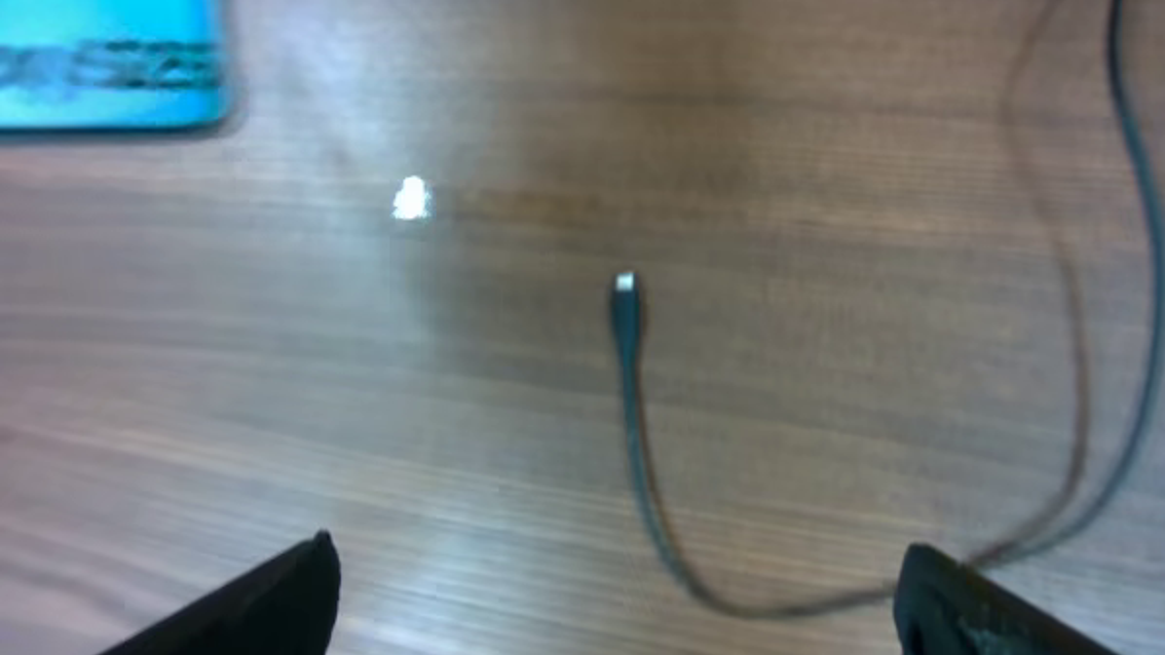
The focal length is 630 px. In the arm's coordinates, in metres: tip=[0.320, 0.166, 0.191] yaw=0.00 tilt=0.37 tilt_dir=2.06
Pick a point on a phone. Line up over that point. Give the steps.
Phone: at (110, 53)
Going straight down, the gripper lands at: (696, 375)
Offset right in the image ≈ -0.305 m
Offset up in the image ≈ 0.157 m
Image right, in the arm's axes = (cos(yaw), sin(yaw)) = (cos(0.00), sin(0.00)) = (1.000, 0.000)
Image up, in the arm's axes = (-sin(yaw), cos(yaw)) = (0.000, 1.000)
Move = offset right * image right + offset up * image up = -0.305 * (1.000, 0.000) + 0.157 * (0.000, 1.000) = (-0.305, 0.157) m
Target = tip + move = (0.320, 0.166) + (-0.305, 0.157) = (0.015, 0.323) m
Length of the move = sqrt((-0.305)^2 + 0.157^2) = 0.343 m
Lined up already (within 0.02 m)? 0.343 >= 0.02, so no
